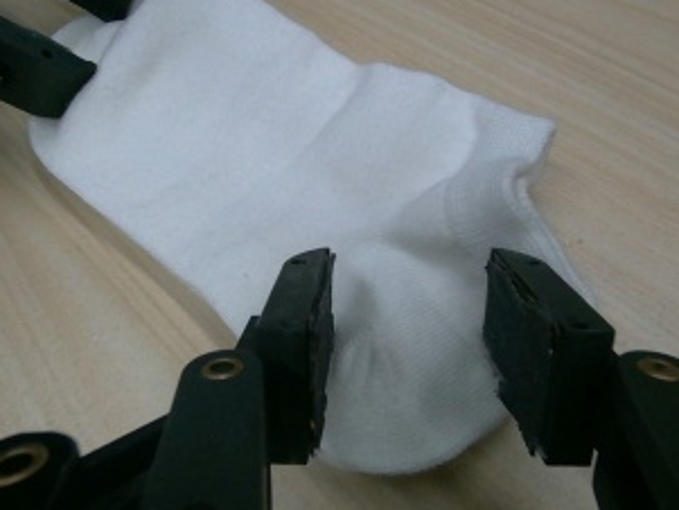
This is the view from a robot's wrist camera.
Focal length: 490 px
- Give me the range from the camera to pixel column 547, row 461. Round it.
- roughly 7 cm
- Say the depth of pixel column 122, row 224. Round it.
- roughly 13 cm
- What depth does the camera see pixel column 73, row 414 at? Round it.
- roughly 12 cm
